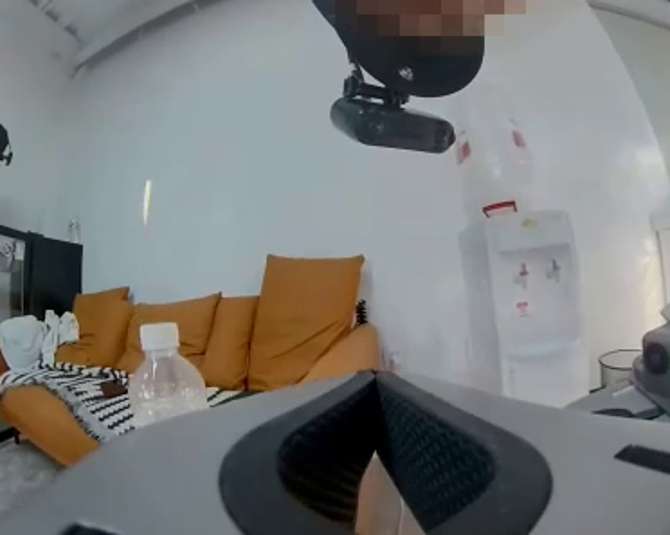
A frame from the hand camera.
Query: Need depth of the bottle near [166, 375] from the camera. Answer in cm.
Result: Approx. 20.3 centimeters.
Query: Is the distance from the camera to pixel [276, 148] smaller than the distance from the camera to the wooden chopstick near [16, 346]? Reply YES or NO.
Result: Not in this picture.
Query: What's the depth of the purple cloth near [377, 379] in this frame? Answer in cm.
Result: Can't see any purple cloth.
